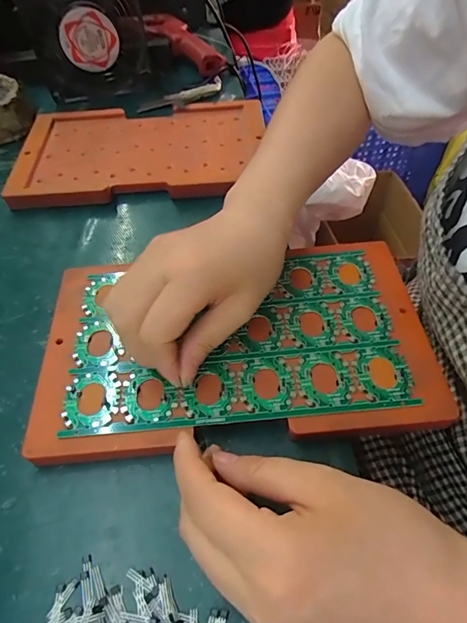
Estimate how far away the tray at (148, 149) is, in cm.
40.3
